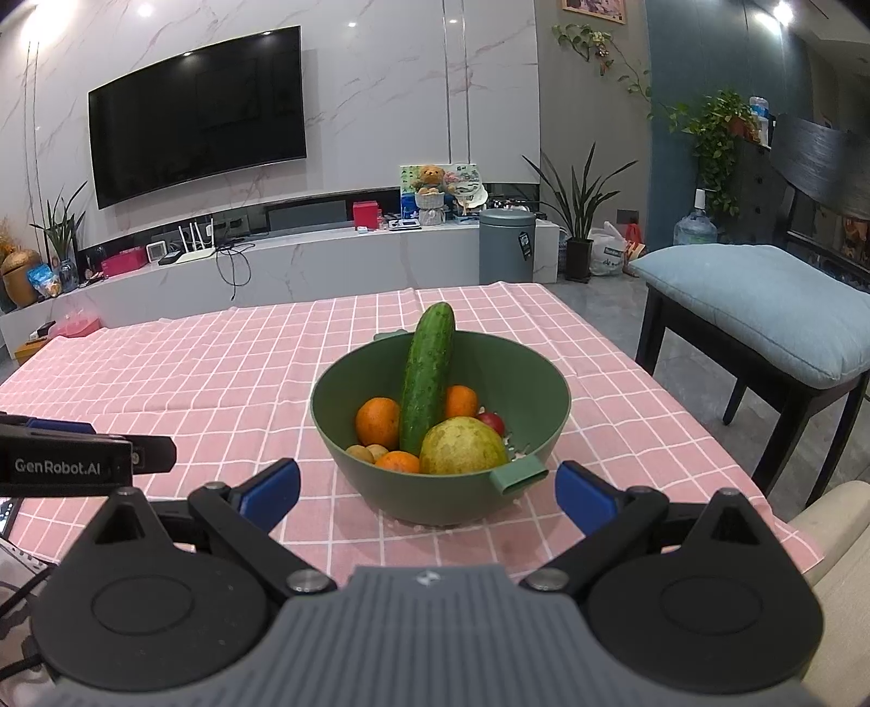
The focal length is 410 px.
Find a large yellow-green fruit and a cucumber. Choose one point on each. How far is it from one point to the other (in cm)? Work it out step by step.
Large yellow-green fruit: pixel (463, 446), depth ≈ 25.8 cm
Cucumber: pixel (427, 386), depth ≈ 33.3 cm
Offset in the image plane ≈ 4.2 cm
Depth offset = 33.3 - 25.8 = 7.5 cm
Straight-line distance = √(offset in the image plane² + depth offset²) = √(4.2² + 7.5²) = 8.6 cm
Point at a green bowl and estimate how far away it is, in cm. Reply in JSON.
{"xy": [348, 473], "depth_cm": 26.1}
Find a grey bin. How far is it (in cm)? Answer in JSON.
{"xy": [506, 245], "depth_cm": 163.4}
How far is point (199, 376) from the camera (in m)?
0.492
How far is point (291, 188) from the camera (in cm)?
181.8
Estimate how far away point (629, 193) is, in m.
2.059
